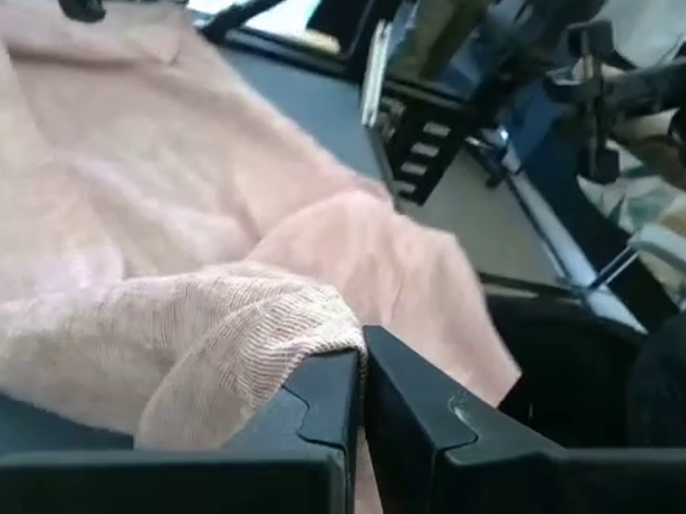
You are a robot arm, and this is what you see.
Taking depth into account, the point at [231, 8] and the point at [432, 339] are 0.543 m apart.
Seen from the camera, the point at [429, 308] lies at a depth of 0.463 m.
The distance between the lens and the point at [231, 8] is 0.696 m.
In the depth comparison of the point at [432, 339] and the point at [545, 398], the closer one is the point at [432, 339].
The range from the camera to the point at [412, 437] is 0.068 m.
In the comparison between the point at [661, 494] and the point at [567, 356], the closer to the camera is the point at [661, 494].
